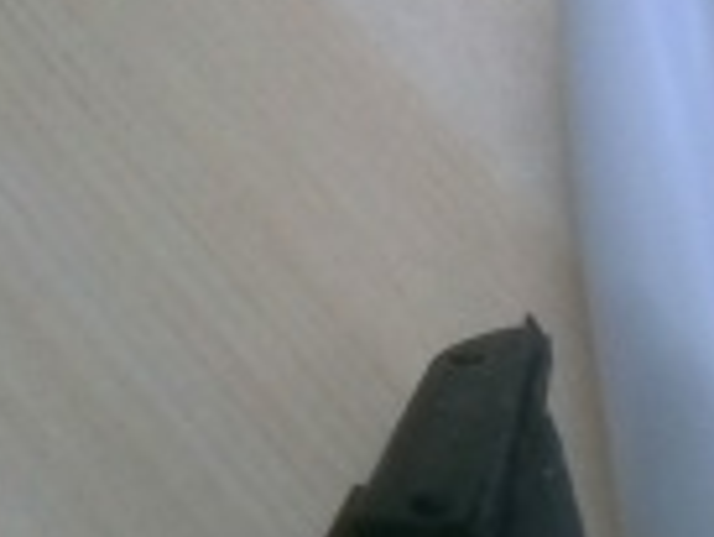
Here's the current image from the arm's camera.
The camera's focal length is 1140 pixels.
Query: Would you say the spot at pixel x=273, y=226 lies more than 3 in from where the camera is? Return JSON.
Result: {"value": true}
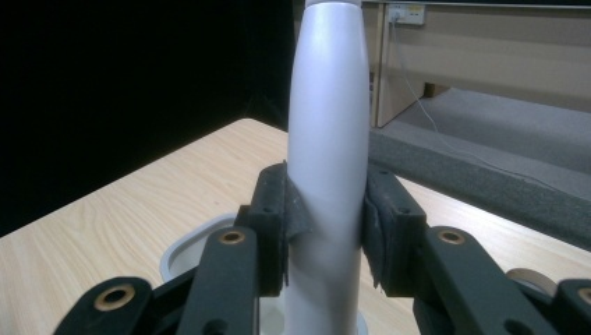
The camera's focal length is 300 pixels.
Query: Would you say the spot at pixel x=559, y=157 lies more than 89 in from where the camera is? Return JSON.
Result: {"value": false}
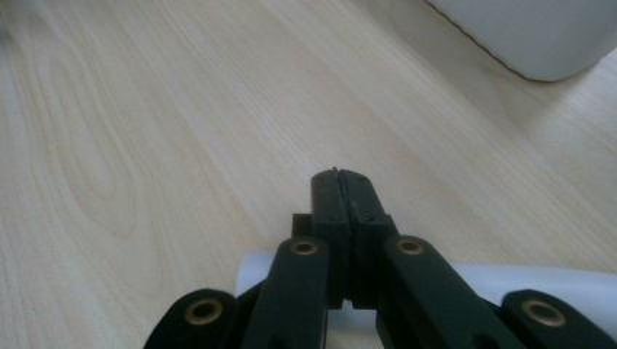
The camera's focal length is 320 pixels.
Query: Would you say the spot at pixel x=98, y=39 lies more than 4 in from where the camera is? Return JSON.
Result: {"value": true}
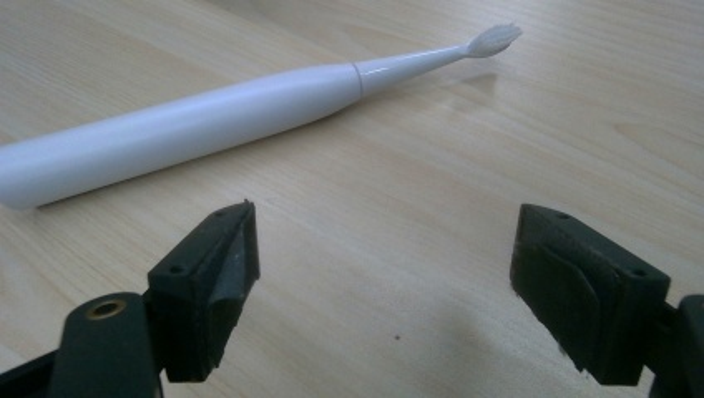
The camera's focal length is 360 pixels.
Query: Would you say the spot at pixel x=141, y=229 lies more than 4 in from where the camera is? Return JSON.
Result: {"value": true}
